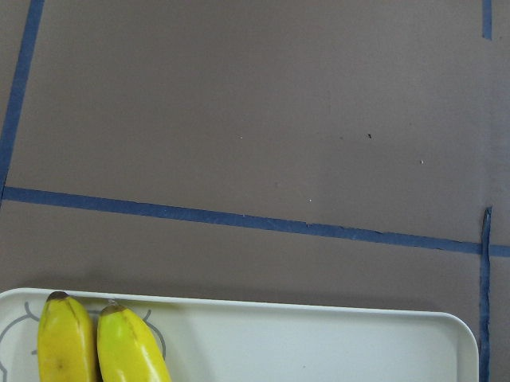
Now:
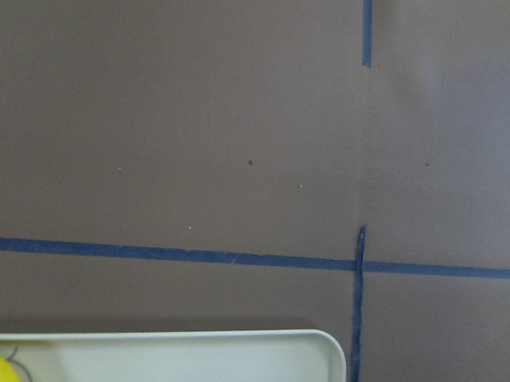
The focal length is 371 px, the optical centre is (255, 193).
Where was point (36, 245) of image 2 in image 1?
[166, 211]
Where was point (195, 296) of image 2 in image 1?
[317, 270]
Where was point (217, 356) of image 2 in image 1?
[340, 334]
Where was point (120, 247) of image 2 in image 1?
[244, 216]
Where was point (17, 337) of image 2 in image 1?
[150, 299]
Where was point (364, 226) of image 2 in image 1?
[490, 207]
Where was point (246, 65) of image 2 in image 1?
[364, 37]
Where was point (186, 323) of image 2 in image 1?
[308, 297]
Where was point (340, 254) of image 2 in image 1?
[465, 235]
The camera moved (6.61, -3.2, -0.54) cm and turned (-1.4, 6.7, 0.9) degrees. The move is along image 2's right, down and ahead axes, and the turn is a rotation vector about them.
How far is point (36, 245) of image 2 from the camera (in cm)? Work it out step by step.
Match in image 1: (166, 211)
Lens distortion: small
Corrected for the turn = (166, 211) rotated by (1.4, -6.7, -0.9) degrees = (119, 204)
Disparity in x = 119 − 36 = 83 px
Pixels from centre = 119 − 255 = -136 px
Depth = (focal length × move right − pixels from centre × move ahead) ÷ disparity = (371 × 6.61 − (-136) × (-0.54)) ÷ 83 = (2452.31 − 73.44) ÷ 83 = 2378.87 ÷ 83 = 28.7 cm
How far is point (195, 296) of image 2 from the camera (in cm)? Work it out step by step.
Match in image 1: (317, 270)
Lens distortion: small
Corrected for the turn = (317, 270) rotated by (1.4, -6.7, -0.9) degrees = (274, 259)
Disparity in x = 274 − 195 = 79 px
Pixels from centre = 274 − 255 = 19 px
Depth = (focal length × move right − pixels from centre × move ahead) ÷ disparity = (371 × 6.61 − 19 × (-0.54)) ÷ 79 = (2452.31 − (-10.26)) ÷ 79 = 2462.57 ÷ 79 = 31.2 cm
